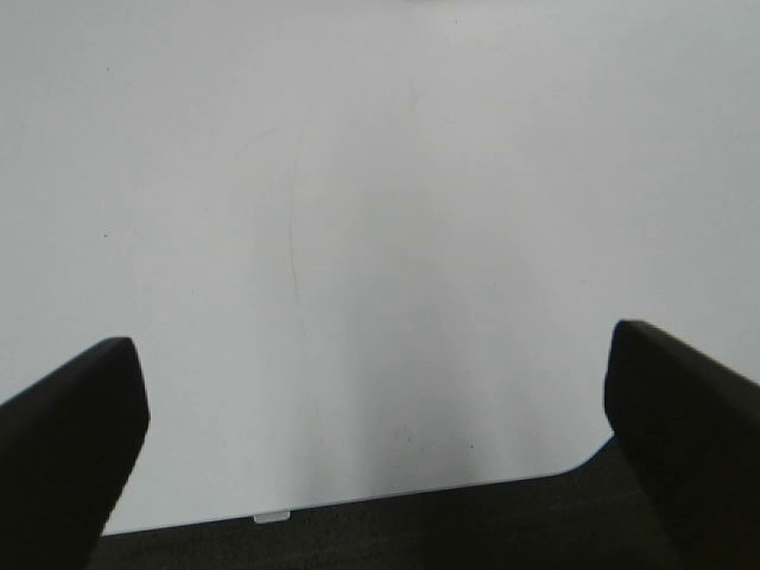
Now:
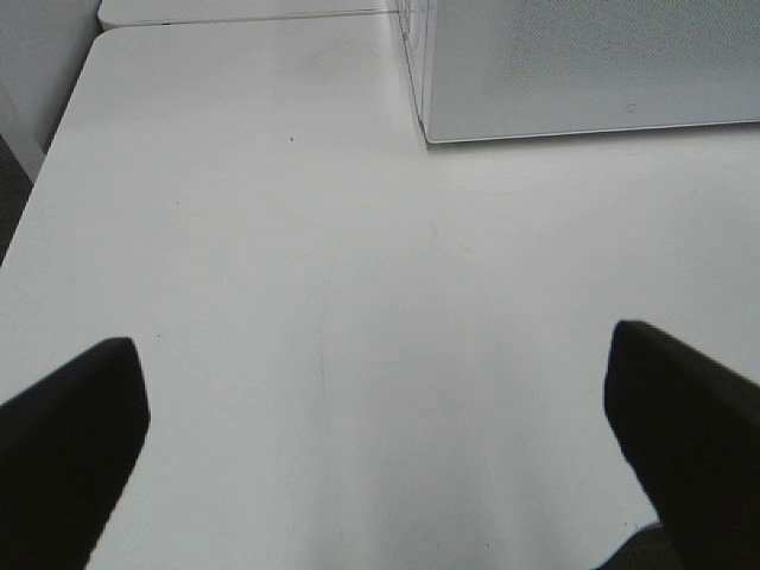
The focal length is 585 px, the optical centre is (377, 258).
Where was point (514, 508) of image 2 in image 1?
[499, 409]
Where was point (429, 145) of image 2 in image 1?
out of view
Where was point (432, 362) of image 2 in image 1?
[414, 257]
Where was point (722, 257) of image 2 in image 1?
[735, 124]
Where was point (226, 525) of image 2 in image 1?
[201, 437]
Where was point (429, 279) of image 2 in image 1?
[409, 161]
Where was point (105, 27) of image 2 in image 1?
out of view
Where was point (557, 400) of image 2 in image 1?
[547, 294]
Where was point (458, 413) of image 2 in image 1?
[442, 312]
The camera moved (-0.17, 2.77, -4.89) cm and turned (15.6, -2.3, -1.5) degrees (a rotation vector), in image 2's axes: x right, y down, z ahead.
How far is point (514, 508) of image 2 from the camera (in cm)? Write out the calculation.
Same point in image 1: (499, 409)
Lens distortion: small
Corrected for the turn = (499, 409) rotated by (-15.6, 2.3, 1.5) degrees = (533, 603)
Shift in y = 603 − 508 = 95 px
Pixels from centre = 603 − 258 = 345 px
Depth = (focal length × move down − pixels from centre × move ahead) / shift = (585 × 2.77 − 345 × (-4.89)) / 95 = (1620.45 − (-1687.05)) / 95 = 3307.5 / 95 = 34.8 cm
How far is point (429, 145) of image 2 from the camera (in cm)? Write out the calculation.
Same point in image 1: out of view, so can't triangulate
Estimated depth ≈ 54.5 cm
